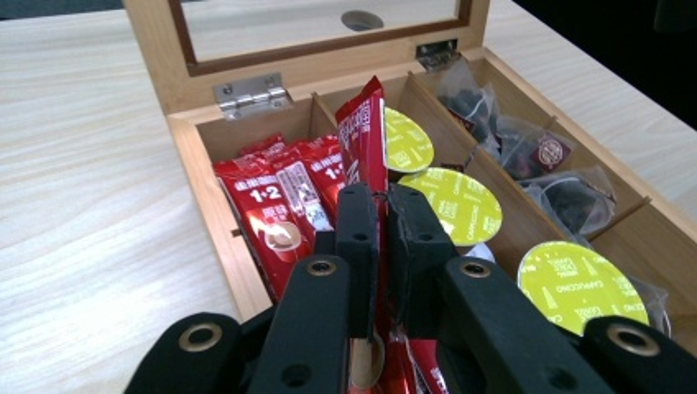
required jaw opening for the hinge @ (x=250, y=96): 18 mm
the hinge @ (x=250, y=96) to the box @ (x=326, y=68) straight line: 48 mm
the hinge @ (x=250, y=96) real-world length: 38 mm
